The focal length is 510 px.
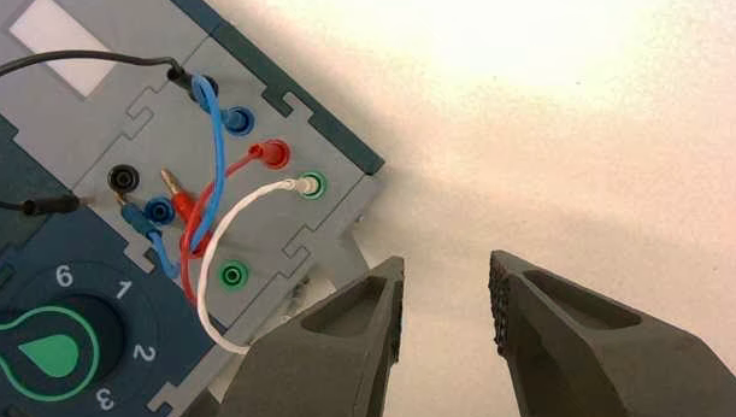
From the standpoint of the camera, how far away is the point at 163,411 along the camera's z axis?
0.258 m

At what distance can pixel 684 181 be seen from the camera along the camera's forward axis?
31.8 cm

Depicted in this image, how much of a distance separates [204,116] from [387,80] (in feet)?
0.419

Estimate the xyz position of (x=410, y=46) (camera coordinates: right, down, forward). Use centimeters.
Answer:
(2.8, -10.6, 32.9)

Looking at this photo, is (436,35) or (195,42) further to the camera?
(436,35)

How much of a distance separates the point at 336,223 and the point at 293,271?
31 millimetres

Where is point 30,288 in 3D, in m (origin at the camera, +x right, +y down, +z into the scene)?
(-0.159, 0.038, 0.261)

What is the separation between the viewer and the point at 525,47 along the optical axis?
1.058 feet

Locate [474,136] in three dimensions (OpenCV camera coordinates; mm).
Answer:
(70, -47, 328)

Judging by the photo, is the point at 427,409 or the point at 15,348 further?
the point at 427,409

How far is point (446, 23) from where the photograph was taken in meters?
0.326

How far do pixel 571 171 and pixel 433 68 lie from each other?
0.113 metres

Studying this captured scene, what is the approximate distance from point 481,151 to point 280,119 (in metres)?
0.141

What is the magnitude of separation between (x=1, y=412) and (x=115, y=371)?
5.6 cm

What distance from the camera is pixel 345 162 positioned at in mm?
246

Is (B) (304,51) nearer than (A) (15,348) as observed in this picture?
No

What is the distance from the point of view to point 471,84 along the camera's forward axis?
1.072 feet

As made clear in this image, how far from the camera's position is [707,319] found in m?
0.321

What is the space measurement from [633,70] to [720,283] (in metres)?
0.153

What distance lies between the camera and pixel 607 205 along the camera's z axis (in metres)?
0.323

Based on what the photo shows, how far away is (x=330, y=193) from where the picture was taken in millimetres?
247
